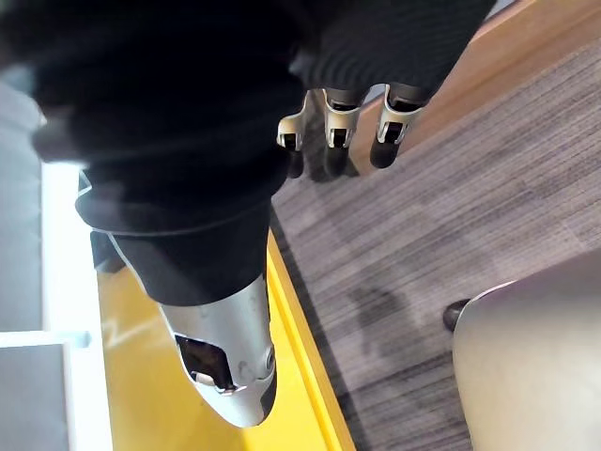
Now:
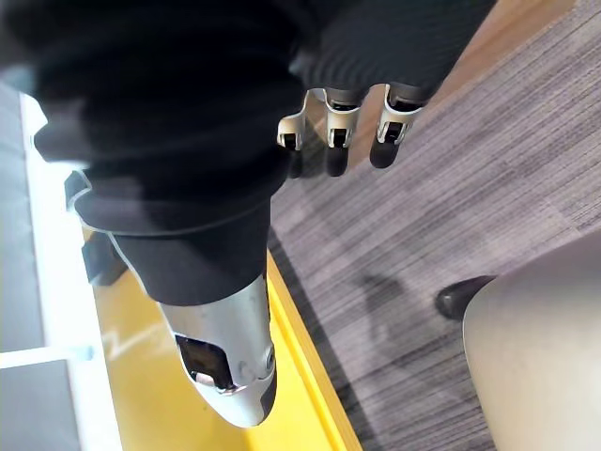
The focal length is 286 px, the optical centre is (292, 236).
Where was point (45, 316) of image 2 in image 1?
[45, 298]
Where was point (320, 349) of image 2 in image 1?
[323, 353]
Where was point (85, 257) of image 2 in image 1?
[93, 243]
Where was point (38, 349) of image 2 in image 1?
[36, 332]
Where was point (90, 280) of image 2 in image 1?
[96, 265]
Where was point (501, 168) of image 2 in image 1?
[519, 188]
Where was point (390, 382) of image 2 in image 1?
[390, 395]
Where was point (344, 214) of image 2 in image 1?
[356, 221]
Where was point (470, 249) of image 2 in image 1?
[483, 266]
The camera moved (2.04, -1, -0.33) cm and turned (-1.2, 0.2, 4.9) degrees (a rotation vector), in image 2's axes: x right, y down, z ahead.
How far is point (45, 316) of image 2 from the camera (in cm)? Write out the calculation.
In image 1: (45, 298)
Lens distortion: small
Corrected for the turn = (45, 298) rotated by (1.2, -0.2, -4.9) degrees = (50, 313)
Shift in x = 50 - 45 = 5 px, too small to triangulate
Depth: about 90.6 cm
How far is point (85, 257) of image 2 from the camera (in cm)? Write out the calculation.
In image 1: (93, 243)
Lens distortion: small
Corrected for the turn = (93, 243) rotated by (1.2, -0.2, -4.9) degrees = (93, 254)
Shift in x = 93 - 85 = 8 px, too small to triangulate
Depth: about 67.0 cm
